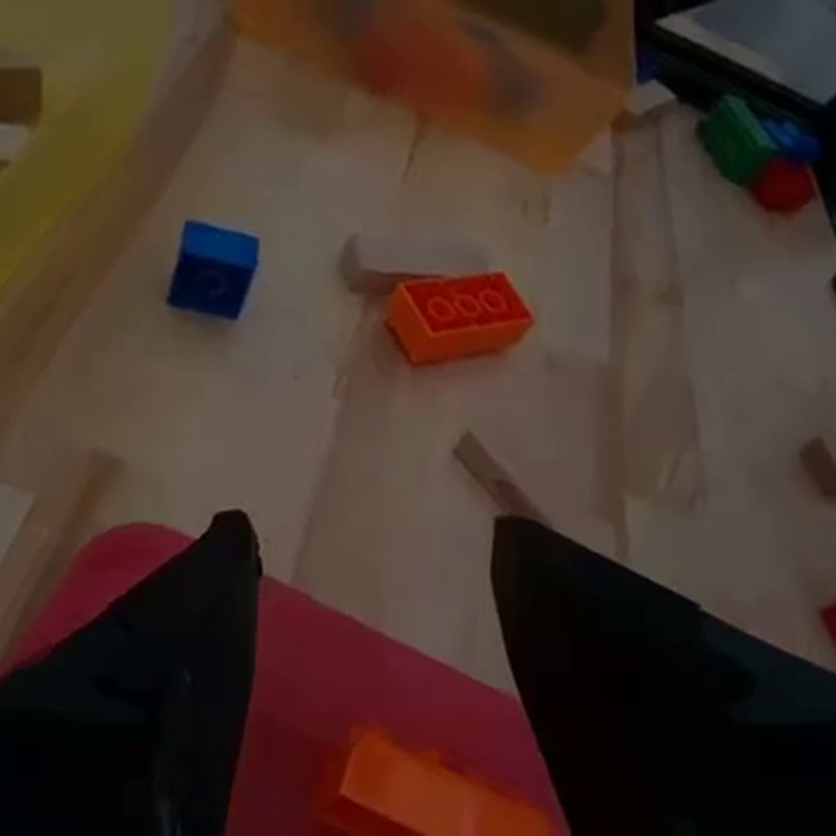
Does going left move the gripper away from the small blue brick at [214, 258]?
No.
If the gripper travels 40 cm the way it's pointing, do its fingertips pass the point level with the small blue brick at [214, 258]?
Yes.
Left or right: which way does the tan wooden block at [386, 258] travel to reach the small blue brick at [214, 258] in this shot?
Left.
If the orange brick at [458, 316] were picked up and set down at the small blue brick at [214, 258], which way would it have moved across the image: left or right?
Left.
Which vertical direction, in this photo, should the gripper move to put distance between itself and the small blue brick at [214, 258]?
Down.
